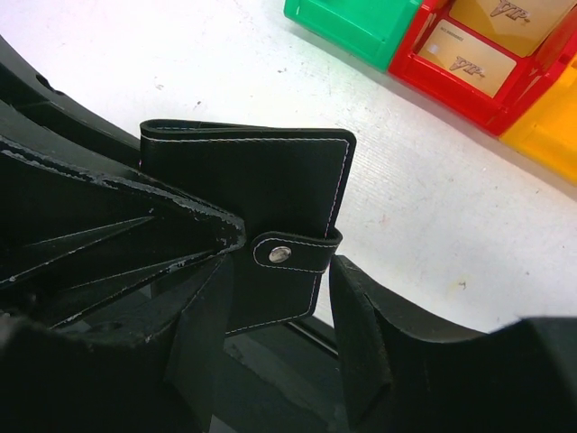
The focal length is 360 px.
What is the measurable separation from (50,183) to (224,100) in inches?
12.58

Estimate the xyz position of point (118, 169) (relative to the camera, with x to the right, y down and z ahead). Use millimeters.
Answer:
(-52, -14, 109)

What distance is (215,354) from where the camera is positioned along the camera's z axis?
11.1 cm

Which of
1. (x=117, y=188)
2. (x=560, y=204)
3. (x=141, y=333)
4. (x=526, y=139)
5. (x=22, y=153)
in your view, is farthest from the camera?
(x=560, y=204)

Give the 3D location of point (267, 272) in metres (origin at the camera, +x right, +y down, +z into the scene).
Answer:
(-0.008, 0.025, 0.155)

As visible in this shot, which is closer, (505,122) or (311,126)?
(505,122)

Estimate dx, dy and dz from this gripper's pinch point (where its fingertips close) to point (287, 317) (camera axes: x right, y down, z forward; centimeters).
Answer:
(0.3, 3.2, 2.6)

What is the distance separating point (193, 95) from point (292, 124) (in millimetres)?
121

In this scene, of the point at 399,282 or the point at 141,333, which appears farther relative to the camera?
the point at 399,282

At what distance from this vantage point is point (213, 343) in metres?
0.108

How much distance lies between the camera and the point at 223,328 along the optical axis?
0.125 m

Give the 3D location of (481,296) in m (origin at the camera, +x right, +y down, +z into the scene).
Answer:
(0.195, 0.081, 0.352)

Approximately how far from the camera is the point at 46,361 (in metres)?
0.038

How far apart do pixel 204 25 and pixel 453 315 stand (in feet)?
1.358

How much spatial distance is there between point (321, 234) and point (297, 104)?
0.263m

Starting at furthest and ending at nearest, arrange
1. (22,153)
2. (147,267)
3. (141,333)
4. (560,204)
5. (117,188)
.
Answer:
(560,204), (147,267), (117,188), (22,153), (141,333)

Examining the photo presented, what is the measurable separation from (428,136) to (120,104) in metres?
0.351

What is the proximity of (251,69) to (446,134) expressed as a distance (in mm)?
218

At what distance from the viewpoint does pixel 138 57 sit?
41.5cm

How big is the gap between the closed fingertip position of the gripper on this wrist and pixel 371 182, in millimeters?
245

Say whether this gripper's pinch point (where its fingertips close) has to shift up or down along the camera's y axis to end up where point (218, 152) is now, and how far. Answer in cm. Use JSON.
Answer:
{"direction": "up", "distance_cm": 4.0}

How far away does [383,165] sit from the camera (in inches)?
14.49

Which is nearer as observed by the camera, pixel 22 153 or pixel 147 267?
pixel 22 153

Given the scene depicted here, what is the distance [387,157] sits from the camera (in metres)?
0.367

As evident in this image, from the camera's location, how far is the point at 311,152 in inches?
5.06

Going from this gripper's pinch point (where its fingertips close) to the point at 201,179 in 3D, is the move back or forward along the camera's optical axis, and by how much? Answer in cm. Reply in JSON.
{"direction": "back", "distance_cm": 2.7}

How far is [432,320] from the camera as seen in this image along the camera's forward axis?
0.256 feet
